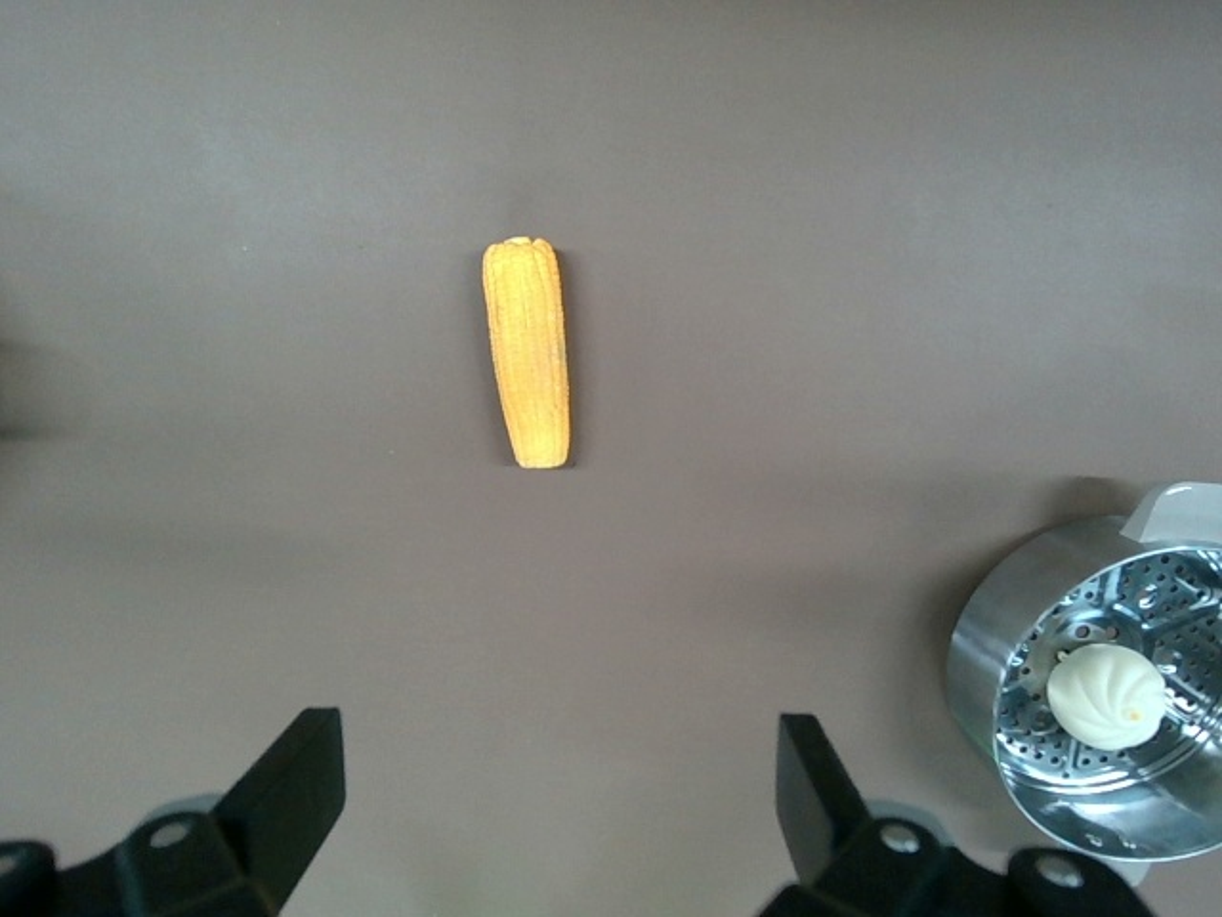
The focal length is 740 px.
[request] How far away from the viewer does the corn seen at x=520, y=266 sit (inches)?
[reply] 18.6 in.
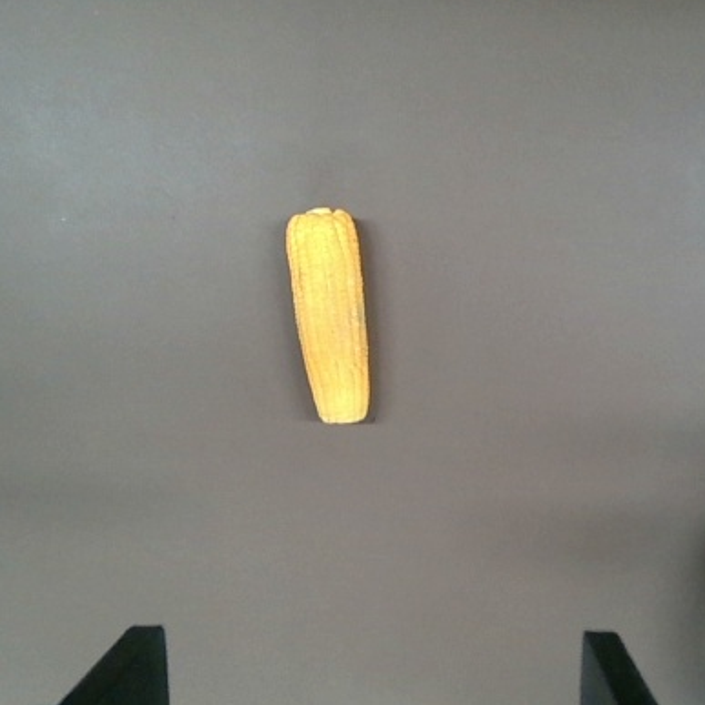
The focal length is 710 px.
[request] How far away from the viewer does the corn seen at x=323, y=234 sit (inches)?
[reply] 19.0 in.
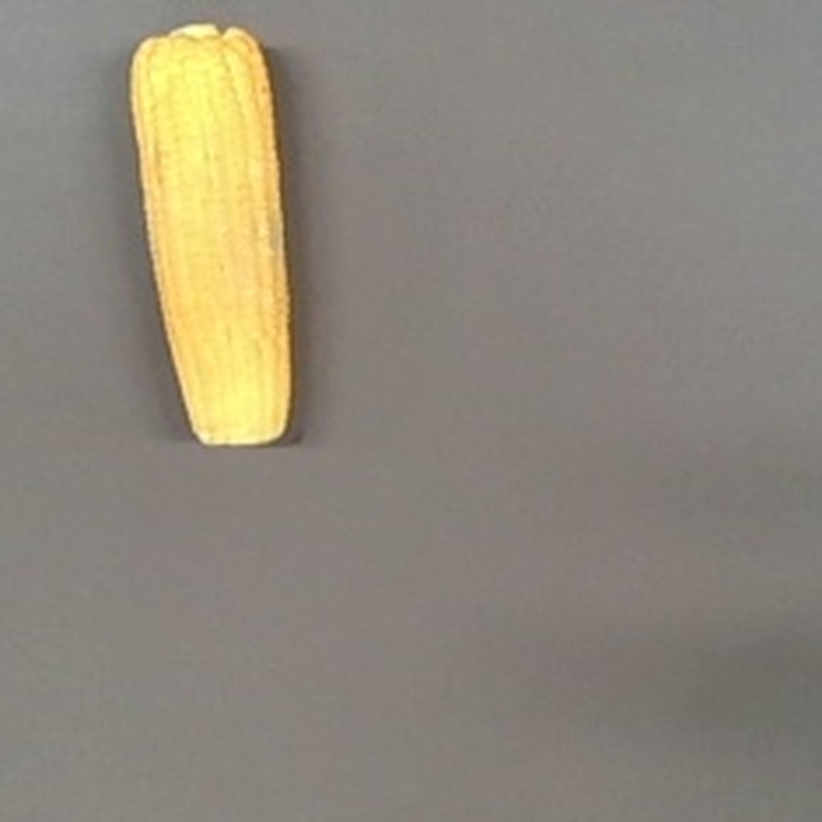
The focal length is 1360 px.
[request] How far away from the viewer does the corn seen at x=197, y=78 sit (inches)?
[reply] 18.7 in.
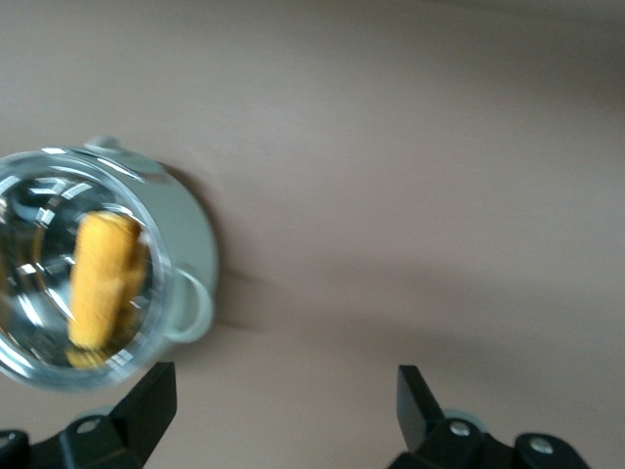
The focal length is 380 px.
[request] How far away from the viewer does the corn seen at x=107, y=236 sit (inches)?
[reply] 15.5 in.
